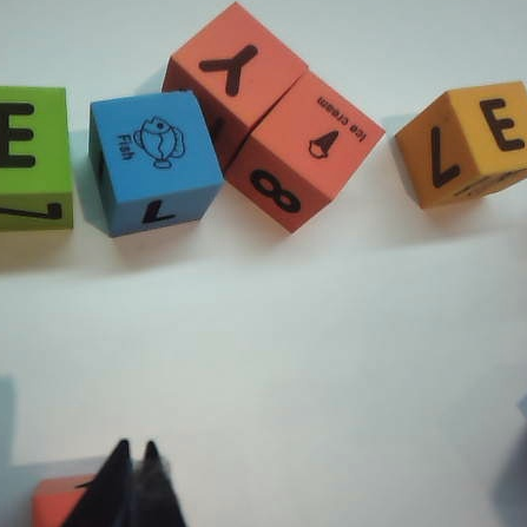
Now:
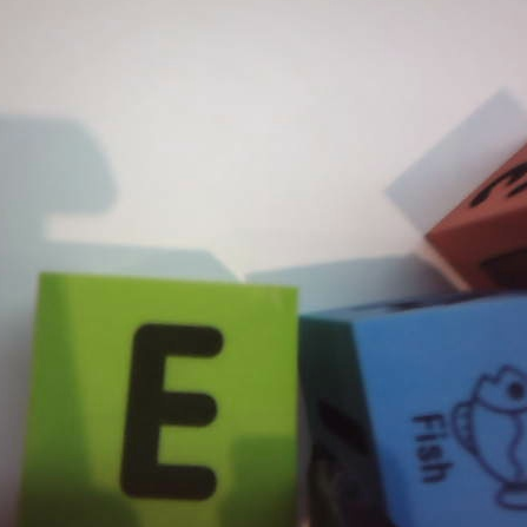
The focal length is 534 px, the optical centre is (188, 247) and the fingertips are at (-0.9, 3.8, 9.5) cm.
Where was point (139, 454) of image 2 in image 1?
[0, 151]
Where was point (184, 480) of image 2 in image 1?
[21, 160]
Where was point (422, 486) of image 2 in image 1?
[122, 160]
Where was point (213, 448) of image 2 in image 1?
[33, 148]
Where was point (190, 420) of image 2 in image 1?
[22, 138]
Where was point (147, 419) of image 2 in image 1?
[3, 138]
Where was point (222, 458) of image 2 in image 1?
[37, 152]
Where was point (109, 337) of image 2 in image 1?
out of view
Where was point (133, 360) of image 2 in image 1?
out of view
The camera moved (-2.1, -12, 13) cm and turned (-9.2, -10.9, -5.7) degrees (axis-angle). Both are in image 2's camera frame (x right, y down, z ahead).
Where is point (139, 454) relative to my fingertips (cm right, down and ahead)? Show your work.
Match in image 1: (0, 151)
Lens distortion: small
Without the rotation = (0, 151) rotated by (9.2, 10.9, 5.7) degrees = (117, 52)
Parallax in y = 52 - 454 = -402 px
Pixels from centre = 52 - 247 = -195 px
Depth = (focal length · move down - pixels from centre · move ahead) / parallax = (534 · (-12) - (-195) · 13) / (-402) = (-6408 - (-2535)) / (-402) = -3873 / (-402) = 9.6 cm
Right of the camera = (x - centre x) · depth / focal length = (139 - 188) · 9.6 / 534 = -0.9 cm
Down from the camera = (y - centre y) · depth / focal length = (454 - 247) · 9.6 / 534 = 3.7 cm
Offset = (right, down, depth) - fingertips = (-0.9, 3.7, 9.6) - (-0.9, 3.8, 9.5) = (0.0, -0.1, 0.1) cm
Between the fingers? yes
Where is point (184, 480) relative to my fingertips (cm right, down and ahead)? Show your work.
Match in image 1: (21, 160)
Lens distortion: small
Without the rotation = (21, 160) rotated by (9.2, 10.9, 5.7) degrees = (137, 63)
Parallax in y = 63 - 480 = -417 px
Pixels from centre = 63 - 247 = -184 px
Depth = (focal length · move down - pixels from centre · move ahead) / parallax = (534 · (-12) - (-184) · 13) / (-417) = (-6408 - (-2392)) / (-417) = -4016 / (-417) = 9.6 cm
Right of the camera = (x - centre x) · depth / focal length = (184 - 188) · 9.6 / 534 = -0.1 cm
Down from the camera = (y - centre y) · depth / focal length = (480 - 247) · 9.6 / 534 = 4.2 cm
Offset = (right, down, depth) - fingertips = (-0.1, 4.2, 9.6) - (-0.9, 3.8, 9.5) = (0.8, 0.4, 0.1) cm
Between the fingers? yes
